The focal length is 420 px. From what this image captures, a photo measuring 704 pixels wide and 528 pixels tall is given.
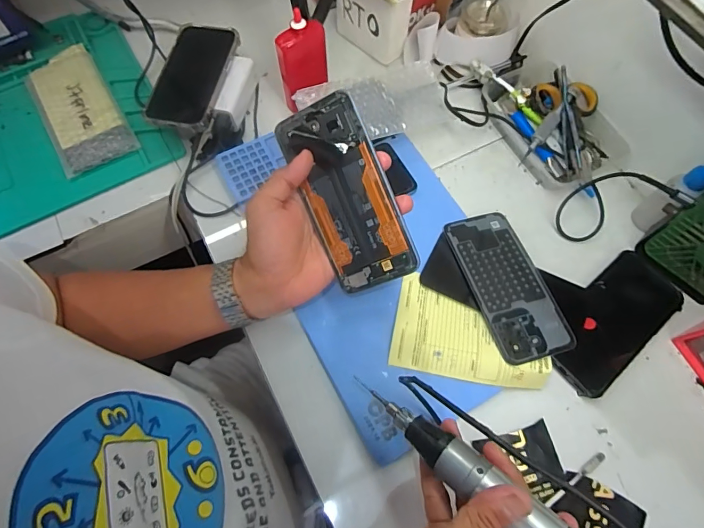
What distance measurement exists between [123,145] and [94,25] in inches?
8.97

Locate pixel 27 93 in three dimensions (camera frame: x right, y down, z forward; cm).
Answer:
(-42.1, -22.2, 54.4)

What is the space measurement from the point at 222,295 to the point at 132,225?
212 millimetres

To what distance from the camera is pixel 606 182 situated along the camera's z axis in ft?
1.664

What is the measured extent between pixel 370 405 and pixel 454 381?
86 mm

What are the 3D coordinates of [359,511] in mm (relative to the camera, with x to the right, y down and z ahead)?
(6, 219, 370)

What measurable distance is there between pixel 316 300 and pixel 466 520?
24.7cm

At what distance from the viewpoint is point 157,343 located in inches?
15.82

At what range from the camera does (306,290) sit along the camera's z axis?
0.382 meters

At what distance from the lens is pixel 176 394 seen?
36.0cm

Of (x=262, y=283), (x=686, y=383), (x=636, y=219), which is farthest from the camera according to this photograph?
(x=636, y=219)

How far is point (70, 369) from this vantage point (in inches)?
11.16

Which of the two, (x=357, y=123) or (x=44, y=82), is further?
(x=44, y=82)

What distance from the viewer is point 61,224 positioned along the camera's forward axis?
1.565 feet

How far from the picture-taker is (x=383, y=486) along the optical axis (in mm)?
375

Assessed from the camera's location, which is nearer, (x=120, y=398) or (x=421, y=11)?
(x=120, y=398)

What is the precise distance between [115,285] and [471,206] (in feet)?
1.265

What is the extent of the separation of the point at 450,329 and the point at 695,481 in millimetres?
263

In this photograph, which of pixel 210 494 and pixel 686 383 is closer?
pixel 210 494

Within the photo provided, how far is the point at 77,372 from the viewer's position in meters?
0.288

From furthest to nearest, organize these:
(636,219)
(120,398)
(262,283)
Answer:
(636,219) → (262,283) → (120,398)

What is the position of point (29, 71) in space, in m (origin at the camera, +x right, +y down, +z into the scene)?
(-0.429, -0.256, 0.557)

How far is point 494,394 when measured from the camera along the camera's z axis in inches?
16.05
